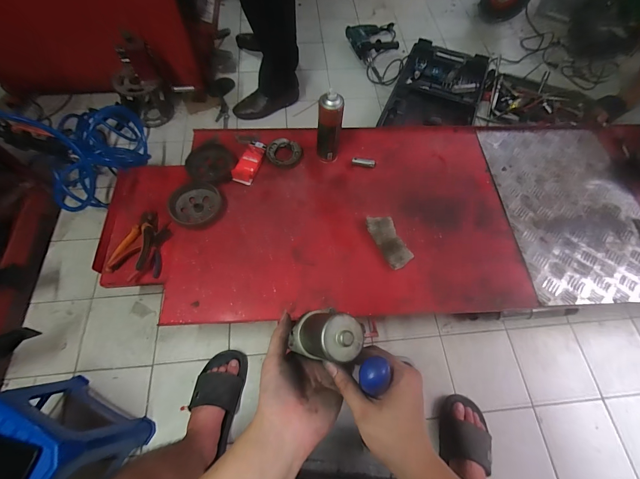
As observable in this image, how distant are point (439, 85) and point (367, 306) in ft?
3.56

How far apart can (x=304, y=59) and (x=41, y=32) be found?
98.1cm

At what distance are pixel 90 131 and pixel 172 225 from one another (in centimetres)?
60.4

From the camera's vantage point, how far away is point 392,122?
119.7 cm

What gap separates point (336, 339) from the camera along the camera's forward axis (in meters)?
0.30

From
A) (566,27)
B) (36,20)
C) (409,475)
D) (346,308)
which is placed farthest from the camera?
(566,27)

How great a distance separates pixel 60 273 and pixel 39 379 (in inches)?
11.85

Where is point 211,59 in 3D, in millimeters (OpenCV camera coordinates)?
(-447, -743, 1254)

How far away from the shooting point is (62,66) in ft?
3.63

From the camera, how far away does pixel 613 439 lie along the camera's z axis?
80.0 cm

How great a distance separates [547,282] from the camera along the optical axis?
77.6cm

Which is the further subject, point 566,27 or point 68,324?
point 566,27

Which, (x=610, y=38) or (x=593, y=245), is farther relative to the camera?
(x=610, y=38)

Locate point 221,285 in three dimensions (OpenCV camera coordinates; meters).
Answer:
(-0.239, 0.111, 0.740)

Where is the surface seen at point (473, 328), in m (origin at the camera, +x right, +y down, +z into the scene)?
(0.453, 0.264, 0.902)

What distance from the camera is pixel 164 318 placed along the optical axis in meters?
0.73

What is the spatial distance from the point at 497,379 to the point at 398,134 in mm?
810

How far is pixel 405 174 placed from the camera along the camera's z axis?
90.4cm

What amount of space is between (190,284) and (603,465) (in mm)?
1138

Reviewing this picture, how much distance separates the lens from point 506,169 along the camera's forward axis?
3.093 ft

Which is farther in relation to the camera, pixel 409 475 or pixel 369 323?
pixel 369 323

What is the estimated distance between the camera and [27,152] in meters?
0.82

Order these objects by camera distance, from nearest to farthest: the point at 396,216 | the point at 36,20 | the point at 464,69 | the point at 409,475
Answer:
the point at 409,475 → the point at 396,216 → the point at 36,20 → the point at 464,69
